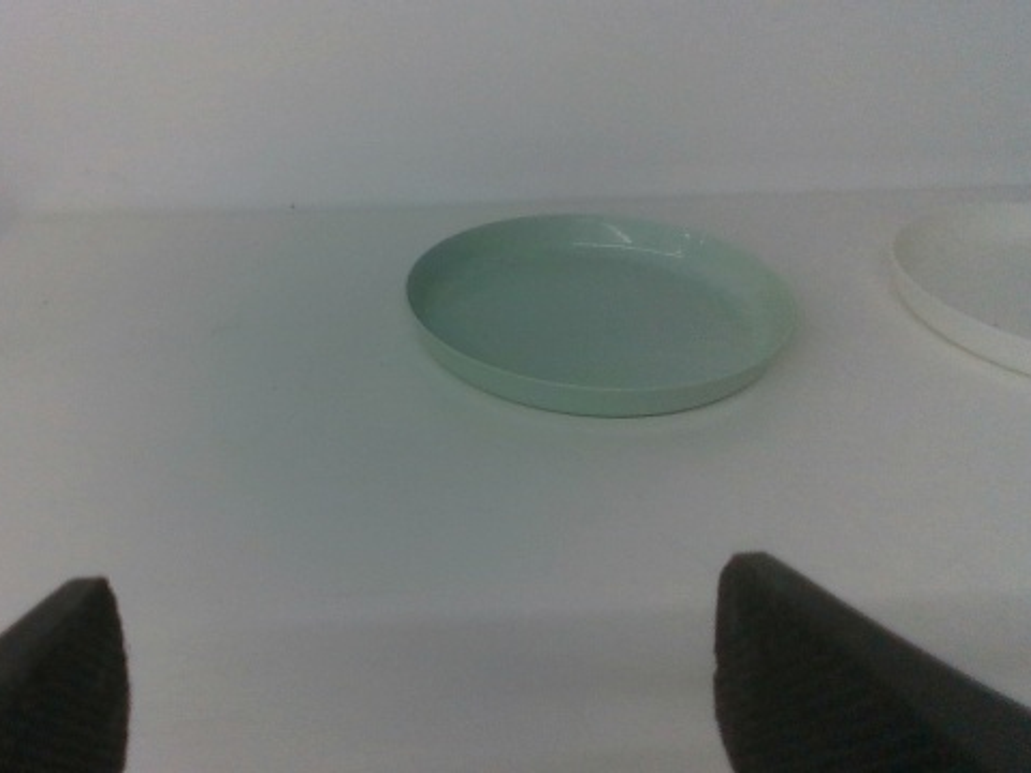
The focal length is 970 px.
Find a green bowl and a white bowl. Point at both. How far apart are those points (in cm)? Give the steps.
Green bowl: pixel (600, 312), depth ≈ 50.2 cm
White bowl: pixel (999, 290), depth ≈ 52.7 cm
Gap across the image ≈ 22.0 cm
Depth gap = 52.7 - 50.2 = 2.5 cm
Total distance = √(gap across the image² + depth gap²) = √(22.0² + 2.5²) = 22.1 cm
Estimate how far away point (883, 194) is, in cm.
65.0
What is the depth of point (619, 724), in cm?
28.7
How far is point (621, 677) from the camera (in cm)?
30.1
